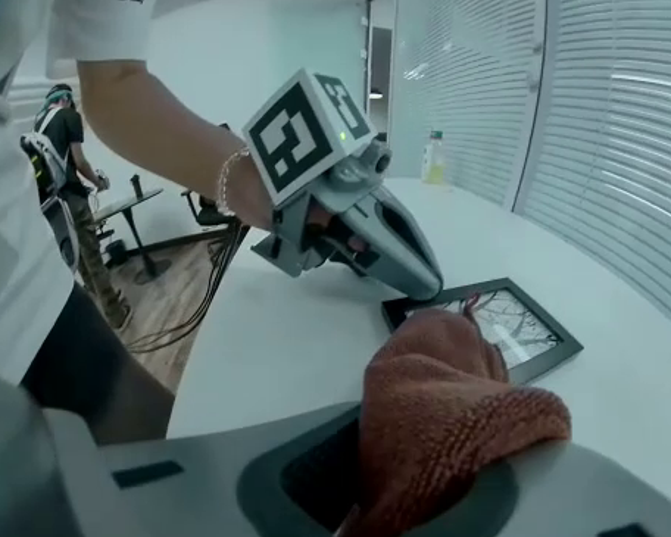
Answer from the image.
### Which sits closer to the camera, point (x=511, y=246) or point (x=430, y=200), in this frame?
Point (x=511, y=246) is closest.

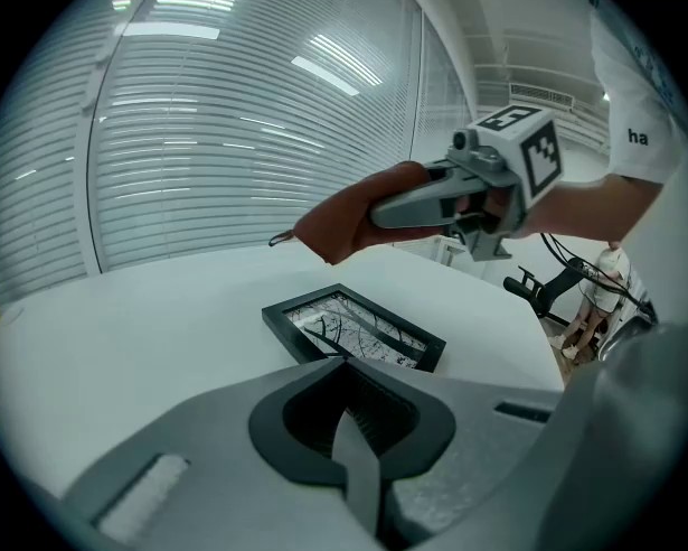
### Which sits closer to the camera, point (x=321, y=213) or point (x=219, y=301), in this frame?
Point (x=321, y=213) is closest.

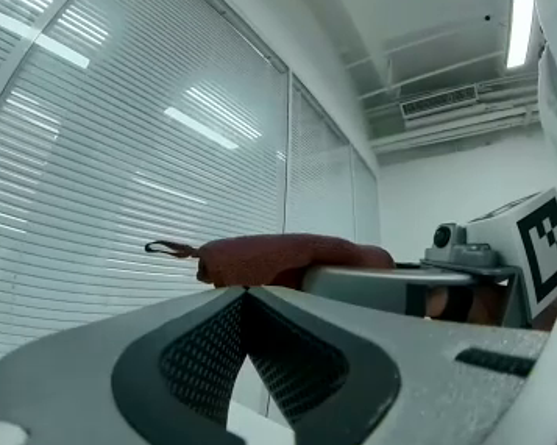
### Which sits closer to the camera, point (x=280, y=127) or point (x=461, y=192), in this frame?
Point (x=280, y=127) is closest.

